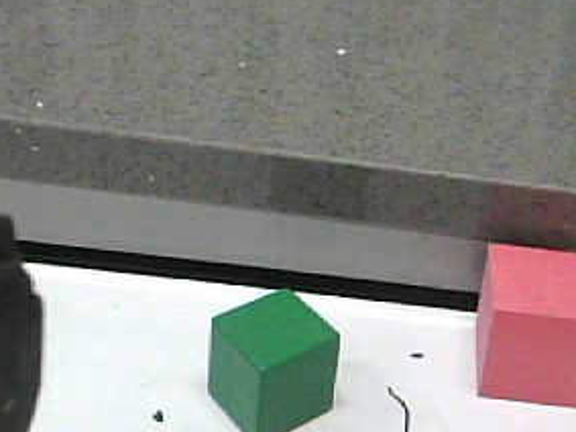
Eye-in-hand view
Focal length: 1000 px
Operator: With the camera held level facing south, which way from centre lies the pink cube at [542, 304], east or west?
Robot: West.
Operator: A tool is carried from the pink cube at [542, 304] straight over to the green cube at [275, 351]. Does it head right or left in the picture?
Robot: Left.
